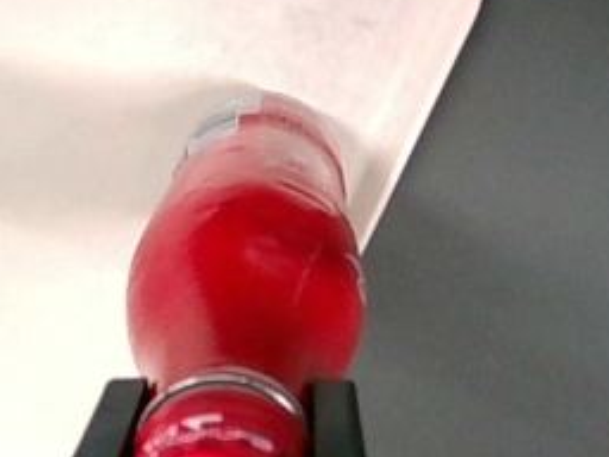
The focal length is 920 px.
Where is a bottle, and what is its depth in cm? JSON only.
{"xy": [246, 284], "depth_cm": 16.1}
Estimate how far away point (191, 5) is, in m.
0.306
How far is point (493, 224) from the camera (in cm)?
32.0
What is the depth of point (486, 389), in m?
0.331
